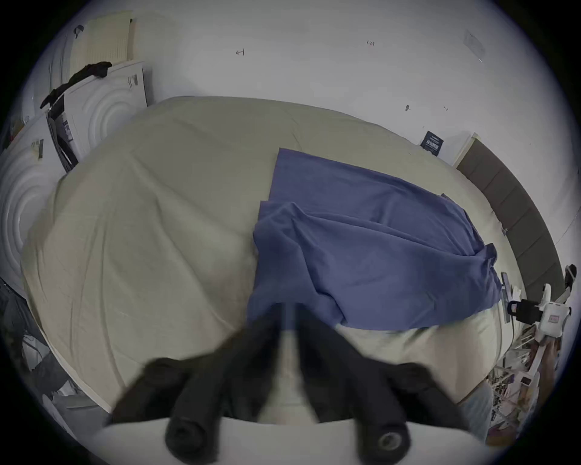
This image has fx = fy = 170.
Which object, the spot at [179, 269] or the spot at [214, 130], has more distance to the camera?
spot at [214, 130]
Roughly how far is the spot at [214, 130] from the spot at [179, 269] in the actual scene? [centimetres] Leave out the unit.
38
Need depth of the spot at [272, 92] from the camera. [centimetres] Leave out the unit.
73
